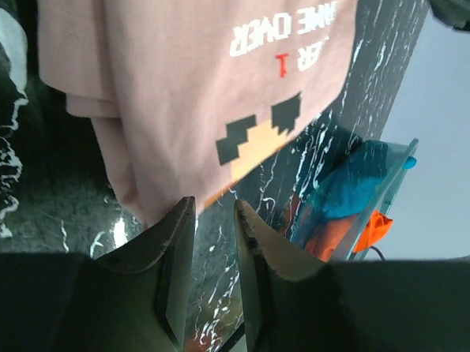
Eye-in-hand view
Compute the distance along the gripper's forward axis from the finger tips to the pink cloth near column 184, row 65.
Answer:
About 2.7 centimeters
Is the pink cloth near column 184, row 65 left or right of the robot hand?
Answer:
Left
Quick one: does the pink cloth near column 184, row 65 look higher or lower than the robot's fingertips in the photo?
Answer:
Higher
